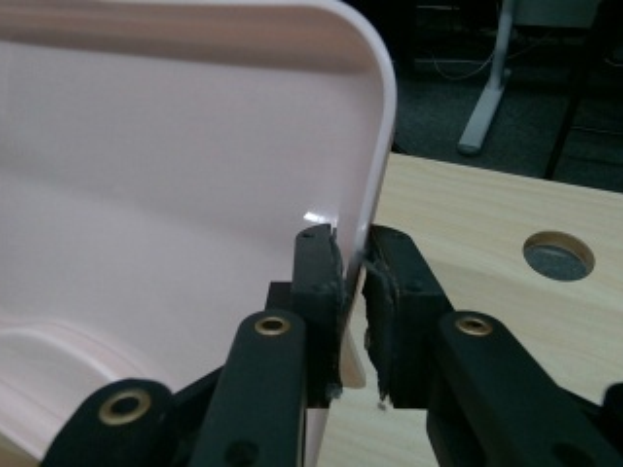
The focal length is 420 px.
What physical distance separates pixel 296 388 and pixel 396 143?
1.485 m

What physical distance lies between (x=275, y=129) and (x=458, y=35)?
204.0 cm

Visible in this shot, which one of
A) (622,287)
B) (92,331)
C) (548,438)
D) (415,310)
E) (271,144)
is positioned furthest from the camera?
(622,287)

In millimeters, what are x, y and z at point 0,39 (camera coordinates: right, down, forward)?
(-134, -84, 182)

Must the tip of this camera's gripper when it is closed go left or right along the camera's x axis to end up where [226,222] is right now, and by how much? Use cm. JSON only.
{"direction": "left", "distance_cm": 4.0}

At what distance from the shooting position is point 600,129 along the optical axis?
1342 millimetres

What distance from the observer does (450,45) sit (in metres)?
1.854

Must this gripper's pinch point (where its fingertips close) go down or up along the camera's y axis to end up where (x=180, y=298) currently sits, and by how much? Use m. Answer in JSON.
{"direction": "down", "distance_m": 0.019}

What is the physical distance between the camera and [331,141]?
0.125 metres

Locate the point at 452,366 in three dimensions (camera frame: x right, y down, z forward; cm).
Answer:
(2.1, 2.0, 6.3)

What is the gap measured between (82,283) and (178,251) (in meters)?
0.050

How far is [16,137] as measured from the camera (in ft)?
0.615

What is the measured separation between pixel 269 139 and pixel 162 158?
0.169ft

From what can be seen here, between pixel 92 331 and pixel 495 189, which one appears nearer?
pixel 92 331

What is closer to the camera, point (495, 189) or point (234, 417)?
point (234, 417)

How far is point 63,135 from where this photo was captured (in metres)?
0.179

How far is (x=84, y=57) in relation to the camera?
6.82 inches

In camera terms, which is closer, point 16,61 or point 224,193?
point 224,193

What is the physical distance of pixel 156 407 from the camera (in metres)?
0.055

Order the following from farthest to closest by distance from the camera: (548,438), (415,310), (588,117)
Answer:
(588,117) → (415,310) → (548,438)

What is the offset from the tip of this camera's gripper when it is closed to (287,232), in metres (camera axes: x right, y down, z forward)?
(-0.017, -0.007, 0.026)

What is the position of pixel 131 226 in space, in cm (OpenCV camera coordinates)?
(-7.3, -0.3, 17.3)

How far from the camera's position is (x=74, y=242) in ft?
0.592

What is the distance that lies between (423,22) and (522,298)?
1942 mm

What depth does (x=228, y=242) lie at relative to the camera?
0.154 m

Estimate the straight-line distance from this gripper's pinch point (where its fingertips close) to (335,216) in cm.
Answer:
1.9

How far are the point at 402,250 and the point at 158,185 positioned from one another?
11.3 centimetres
